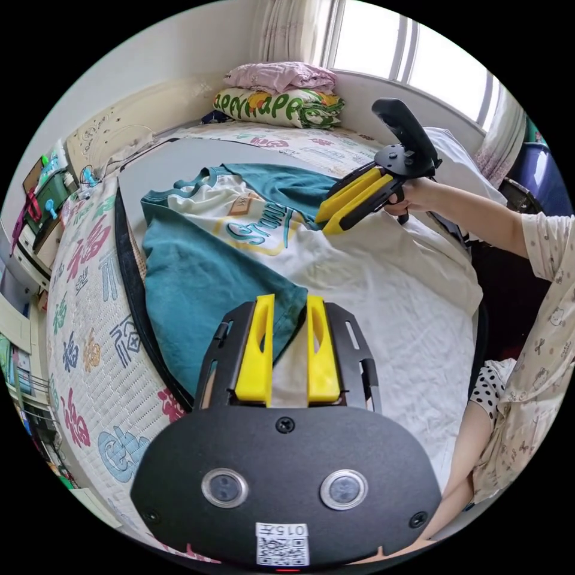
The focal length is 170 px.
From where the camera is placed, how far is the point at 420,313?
0.284 m

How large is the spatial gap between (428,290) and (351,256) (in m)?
0.207

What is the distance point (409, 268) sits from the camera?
13.16 inches

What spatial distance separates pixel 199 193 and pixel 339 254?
16.78 inches

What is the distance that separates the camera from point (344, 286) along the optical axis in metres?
0.298

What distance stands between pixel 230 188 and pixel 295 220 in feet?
0.754

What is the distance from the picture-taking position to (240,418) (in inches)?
1.90

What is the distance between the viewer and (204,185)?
0.410 metres

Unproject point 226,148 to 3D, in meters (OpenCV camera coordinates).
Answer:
(-0.322, -0.734, 0.624)

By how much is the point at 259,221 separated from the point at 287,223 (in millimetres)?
65

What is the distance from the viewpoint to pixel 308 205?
1.297ft

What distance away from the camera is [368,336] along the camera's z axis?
0.246m

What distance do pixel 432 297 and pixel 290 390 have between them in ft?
1.192

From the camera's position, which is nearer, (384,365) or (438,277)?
(384,365)

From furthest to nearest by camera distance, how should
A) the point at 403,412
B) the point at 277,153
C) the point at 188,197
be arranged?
the point at 277,153 → the point at 188,197 → the point at 403,412

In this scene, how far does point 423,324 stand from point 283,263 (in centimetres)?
30.8

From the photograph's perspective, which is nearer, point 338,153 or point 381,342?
point 381,342

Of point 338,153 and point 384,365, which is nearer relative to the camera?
point 384,365

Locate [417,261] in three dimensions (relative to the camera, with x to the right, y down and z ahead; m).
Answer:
(0.324, -0.081, 0.349)

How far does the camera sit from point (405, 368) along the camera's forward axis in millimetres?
234

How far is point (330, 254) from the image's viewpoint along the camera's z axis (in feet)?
1.069

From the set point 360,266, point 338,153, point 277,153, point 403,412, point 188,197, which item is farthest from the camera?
point 338,153

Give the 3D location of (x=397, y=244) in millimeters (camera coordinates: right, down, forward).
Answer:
(266, -121, 356)
